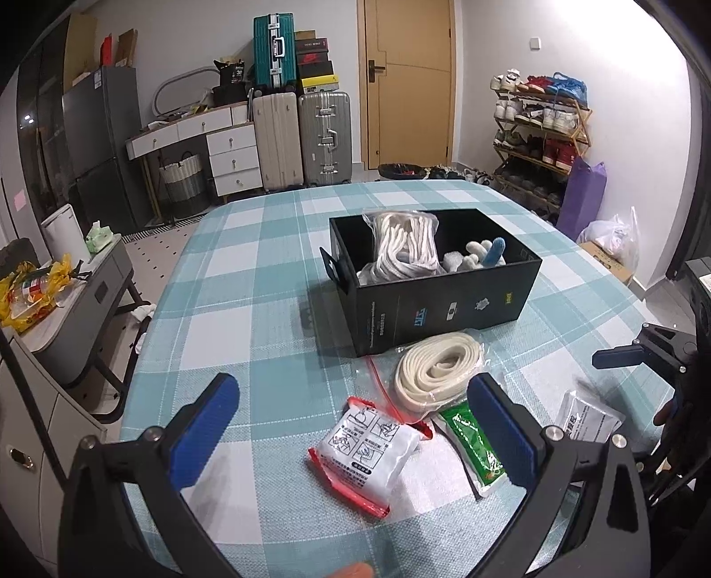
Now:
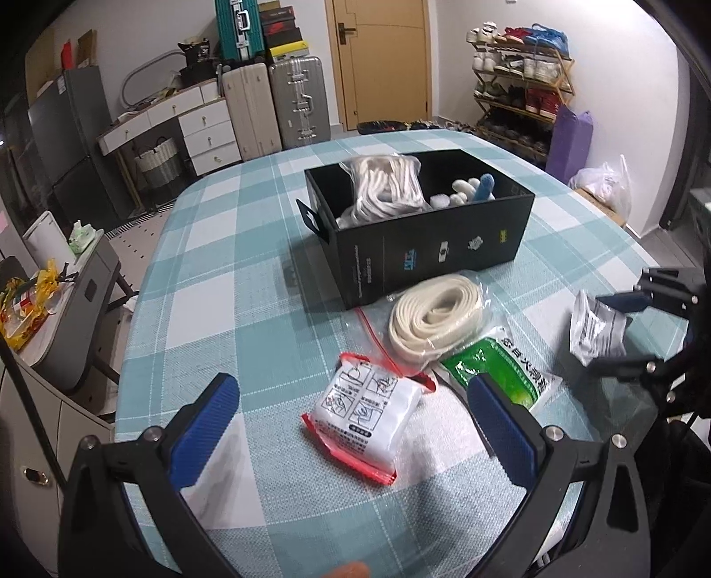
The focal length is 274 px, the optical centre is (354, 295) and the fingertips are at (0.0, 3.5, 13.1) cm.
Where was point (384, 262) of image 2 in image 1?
[396, 318]
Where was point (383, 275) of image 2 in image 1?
[394, 329]
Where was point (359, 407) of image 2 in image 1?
[363, 447]
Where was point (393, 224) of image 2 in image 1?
[409, 284]
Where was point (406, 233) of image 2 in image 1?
[420, 293]
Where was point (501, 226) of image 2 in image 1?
[508, 289]
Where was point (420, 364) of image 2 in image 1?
[420, 413]
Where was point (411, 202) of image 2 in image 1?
[426, 264]
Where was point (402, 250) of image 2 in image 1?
[415, 308]
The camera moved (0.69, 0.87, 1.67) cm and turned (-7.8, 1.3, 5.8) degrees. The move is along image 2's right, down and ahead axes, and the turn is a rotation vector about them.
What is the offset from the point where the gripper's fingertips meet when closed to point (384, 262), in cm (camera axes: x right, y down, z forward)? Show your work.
Match in image 1: (396, 318)
Lens distortion: small
Without the rotation = (396, 318) rotated by (7.8, -1.3, -5.8) degrees = (390, 277)
Shift in y = 277 − 262 = 15 px
Pixels from centre = 277 − 295 = -18 px
Depth = (focal length × move down − pixels from centre × move ahead) ÷ shift = (274 × 0.87 − (-18) × 1.67) ÷ 15 = (238.38 − (-30.06)) ÷ 15 = 268.44 ÷ 15 = 17.9 cm
Right of the camera = (x − centre x) × depth ÷ focal length = (384 − 354) × 17.9 ÷ 274 = 2.0 cm
Down from the camera = (y − centre y) × depth ÷ focal length = (262 − 295) × 17.9 ÷ 274 = -2.2 cm
Offset = (right, down, depth) − fingertips = (2.0, -2.2, 17.9) − (0.0, 3.5, 13.1) = (2.0, -5.7, 4.8) cm
Is that point where the fingertips would close? no
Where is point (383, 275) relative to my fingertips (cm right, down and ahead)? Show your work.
Match in image 1: (394, 329)
Lens distortion: small
Without the rotation = (394, 329) rotated by (7.8, -1.3, -5.8) degrees = (389, 288)
Shift in y = 288 − 275 = 13 px
Pixels from centre = 288 − 295 = -7 px
Depth = (focal length × move down − pixels from centre × move ahead) ÷ shift = (274 × 0.87 − (-7) × 1.67) ÷ 13 = (238.38 − (-11.69)) ÷ 13 = 250.07 ÷ 13 = 19.2 cm
Right of the camera = (x − centre x) × depth ÷ focal length = (383 − 354) × 19.2 ÷ 274 = 2.0 cm
Down from the camera = (y − centre y) × depth ÷ focal length = (275 − 295) × 19.2 ÷ 274 = -1.4 cm
Offset = (right, down, depth) − fingertips = (2.0, -1.4, 19.2) − (0.0, 3.5, 13.1) = (2.0, -4.9, 6.1) cm
Is that point where the fingertips would close? no
